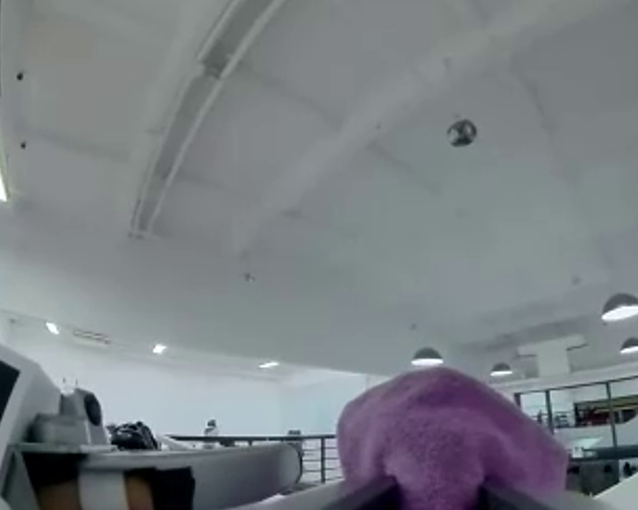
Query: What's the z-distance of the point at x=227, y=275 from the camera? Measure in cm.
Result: 471 cm
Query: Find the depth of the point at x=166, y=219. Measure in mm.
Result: 4083 mm
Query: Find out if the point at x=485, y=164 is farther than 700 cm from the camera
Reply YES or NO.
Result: NO
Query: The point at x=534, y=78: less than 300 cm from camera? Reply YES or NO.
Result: YES
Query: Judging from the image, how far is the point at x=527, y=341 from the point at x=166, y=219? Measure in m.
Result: 7.27 m
